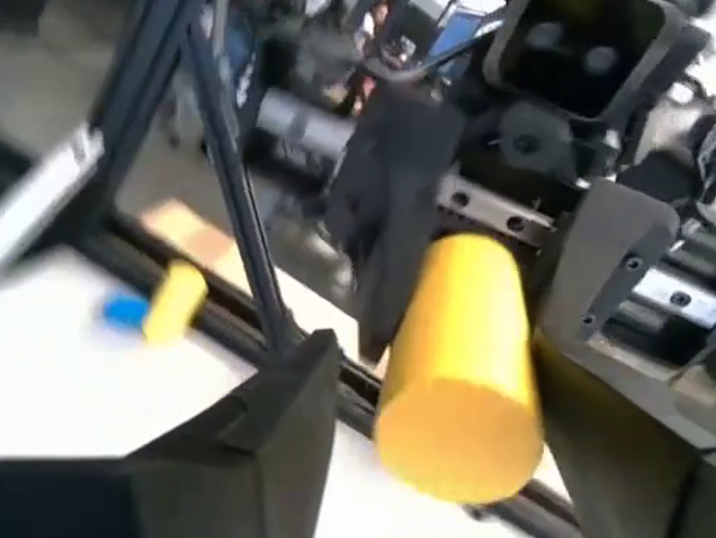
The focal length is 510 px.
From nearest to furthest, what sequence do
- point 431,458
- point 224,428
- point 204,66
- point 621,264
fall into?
point 224,428 → point 431,458 → point 621,264 → point 204,66

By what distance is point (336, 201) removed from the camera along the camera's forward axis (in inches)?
6.74

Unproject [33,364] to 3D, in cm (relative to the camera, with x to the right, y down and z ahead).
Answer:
(-21.9, 6.5, 35.0)

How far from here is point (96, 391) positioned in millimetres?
360

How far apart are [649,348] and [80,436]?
1.077 ft

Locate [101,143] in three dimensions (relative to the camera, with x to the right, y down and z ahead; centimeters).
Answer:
(-20.4, -10.0, 41.0)

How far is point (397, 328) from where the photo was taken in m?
0.111

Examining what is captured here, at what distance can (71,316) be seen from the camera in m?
0.401

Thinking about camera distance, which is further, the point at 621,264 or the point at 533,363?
the point at 621,264

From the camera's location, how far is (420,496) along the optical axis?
452 mm

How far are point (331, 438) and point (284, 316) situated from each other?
36.4cm

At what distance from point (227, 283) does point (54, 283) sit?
152mm

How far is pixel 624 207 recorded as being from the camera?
14.3cm

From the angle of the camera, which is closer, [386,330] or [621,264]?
[386,330]

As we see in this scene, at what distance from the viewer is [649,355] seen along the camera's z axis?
181mm

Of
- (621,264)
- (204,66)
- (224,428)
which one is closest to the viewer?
(224,428)

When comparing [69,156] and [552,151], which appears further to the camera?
[69,156]

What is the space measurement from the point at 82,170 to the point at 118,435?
0.677 feet

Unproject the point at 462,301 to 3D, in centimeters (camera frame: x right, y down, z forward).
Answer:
(2.1, 0.7, 10.2)

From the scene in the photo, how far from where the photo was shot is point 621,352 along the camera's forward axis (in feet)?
0.597

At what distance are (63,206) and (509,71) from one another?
1.280 feet

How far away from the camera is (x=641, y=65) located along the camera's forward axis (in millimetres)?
151

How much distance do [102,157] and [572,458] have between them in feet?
1.412
